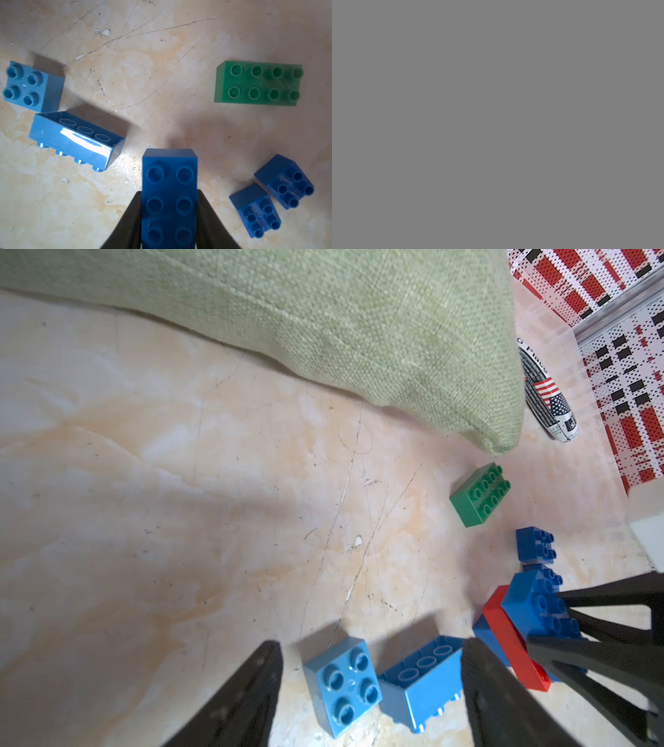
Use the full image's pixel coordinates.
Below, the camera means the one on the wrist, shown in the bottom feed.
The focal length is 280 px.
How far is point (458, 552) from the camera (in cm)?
24.5
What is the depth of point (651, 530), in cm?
11.3
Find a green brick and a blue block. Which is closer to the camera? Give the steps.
Green brick: pixel (480, 495), depth ≈ 24.5 cm
Blue block: pixel (528, 616), depth ≈ 17.5 cm
Depths: 17.5 < 24.5
Closer: blue block
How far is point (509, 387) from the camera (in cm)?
14.1
